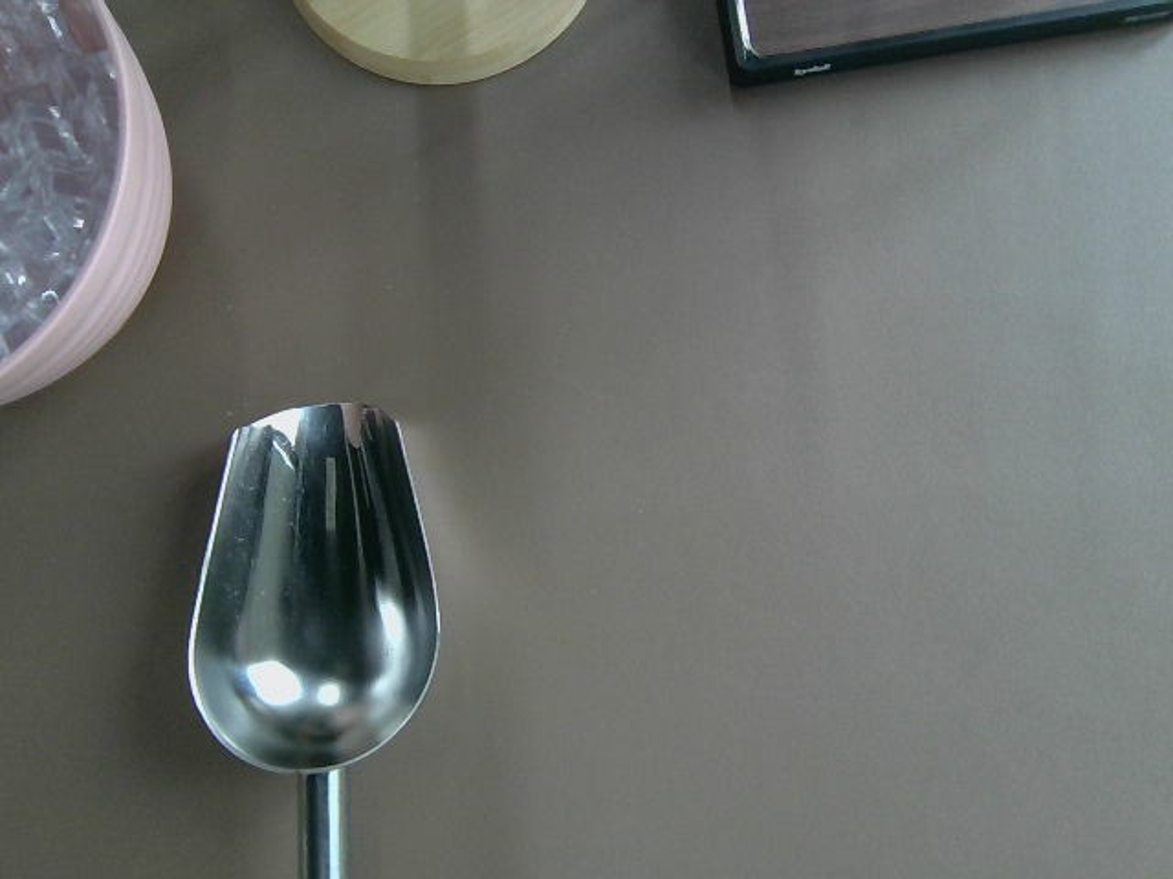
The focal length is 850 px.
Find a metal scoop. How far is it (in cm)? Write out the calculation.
Position in the image: (316, 623)
Opposite edges: (195, 615), (433, 660)
Size in pixels = sqrt((433 - 195)**2 + (660 - 615)**2) = 242 px
True size ~ 9.6 cm
Depth = focal length * true size / size in pixels = 850 * 9.6 / 242 = 33.7 cm
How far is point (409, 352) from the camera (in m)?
0.370
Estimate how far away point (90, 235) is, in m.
0.317
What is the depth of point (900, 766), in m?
0.353
